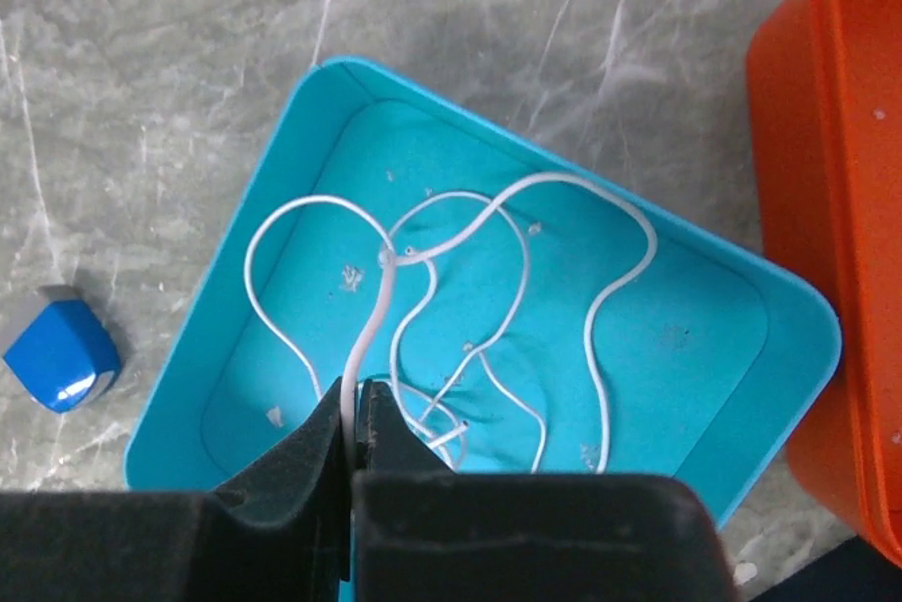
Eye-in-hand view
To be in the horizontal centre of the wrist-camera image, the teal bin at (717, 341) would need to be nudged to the left.
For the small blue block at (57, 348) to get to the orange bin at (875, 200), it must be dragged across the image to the right.
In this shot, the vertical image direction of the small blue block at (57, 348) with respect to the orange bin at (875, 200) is down.
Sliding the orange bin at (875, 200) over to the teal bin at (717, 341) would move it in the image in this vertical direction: down.
